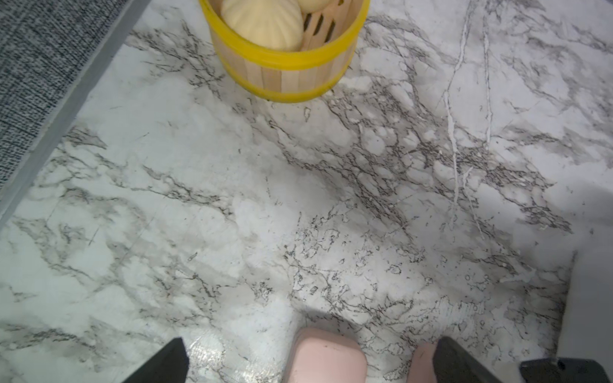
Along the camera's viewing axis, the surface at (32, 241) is 226 mm out.
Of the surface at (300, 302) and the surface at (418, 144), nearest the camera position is the surface at (300, 302).
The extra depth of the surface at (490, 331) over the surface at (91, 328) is 40 mm.
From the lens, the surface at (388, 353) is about 242 mm away.
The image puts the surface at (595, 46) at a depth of 344 mm.
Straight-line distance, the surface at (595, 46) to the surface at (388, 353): 456 mm.
